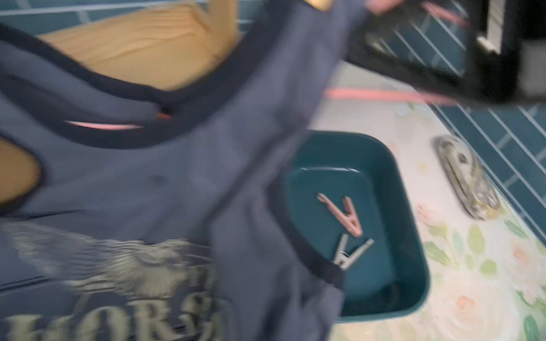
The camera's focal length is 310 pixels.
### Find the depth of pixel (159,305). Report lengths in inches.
Estimated at 10.6 inches.

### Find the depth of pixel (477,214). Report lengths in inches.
Estimated at 18.0 inches.

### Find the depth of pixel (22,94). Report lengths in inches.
Estimated at 9.6 inches.

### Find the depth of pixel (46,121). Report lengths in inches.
Estimated at 9.7 inches.

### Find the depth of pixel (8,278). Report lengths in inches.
Estimated at 10.2 inches.

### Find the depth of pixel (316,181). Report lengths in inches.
Estimated at 18.2 inches.

